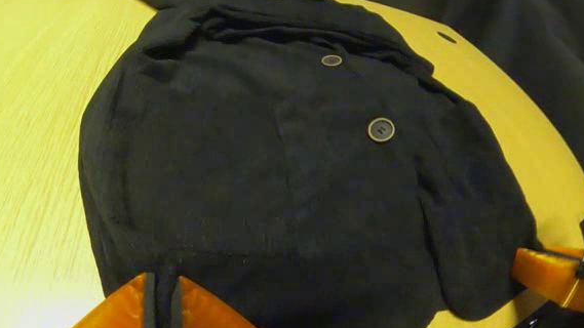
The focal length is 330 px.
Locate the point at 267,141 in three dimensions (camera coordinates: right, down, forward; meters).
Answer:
(-0.016, -0.016, 0.213)

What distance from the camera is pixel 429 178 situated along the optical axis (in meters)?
0.228

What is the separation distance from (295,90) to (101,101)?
0.152m

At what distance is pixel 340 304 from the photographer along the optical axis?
14.9 centimetres

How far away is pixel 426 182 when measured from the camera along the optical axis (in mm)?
227

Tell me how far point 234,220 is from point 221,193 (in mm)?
20

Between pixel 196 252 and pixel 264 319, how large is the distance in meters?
0.049

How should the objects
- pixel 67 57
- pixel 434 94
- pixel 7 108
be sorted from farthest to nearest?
1. pixel 434 94
2. pixel 67 57
3. pixel 7 108

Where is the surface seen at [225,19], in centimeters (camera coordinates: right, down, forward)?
(-5.6, -16.1, 28.8)

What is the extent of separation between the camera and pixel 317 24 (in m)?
0.332

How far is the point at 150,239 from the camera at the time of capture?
0.139 meters

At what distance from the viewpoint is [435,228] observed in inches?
7.84

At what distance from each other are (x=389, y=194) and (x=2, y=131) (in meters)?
0.262

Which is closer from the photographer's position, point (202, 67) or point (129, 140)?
point (129, 140)

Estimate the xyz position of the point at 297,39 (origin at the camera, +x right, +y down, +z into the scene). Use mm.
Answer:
(14, -146, 324)

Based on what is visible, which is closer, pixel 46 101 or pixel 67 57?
pixel 46 101

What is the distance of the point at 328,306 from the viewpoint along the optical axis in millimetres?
146

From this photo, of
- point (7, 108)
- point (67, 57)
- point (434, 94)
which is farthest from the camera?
point (434, 94)

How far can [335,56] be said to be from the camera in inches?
12.69

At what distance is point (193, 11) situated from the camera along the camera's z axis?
274 millimetres

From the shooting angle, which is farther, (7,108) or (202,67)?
(202,67)

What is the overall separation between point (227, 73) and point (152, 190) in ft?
0.462

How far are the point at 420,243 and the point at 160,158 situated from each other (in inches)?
6.80
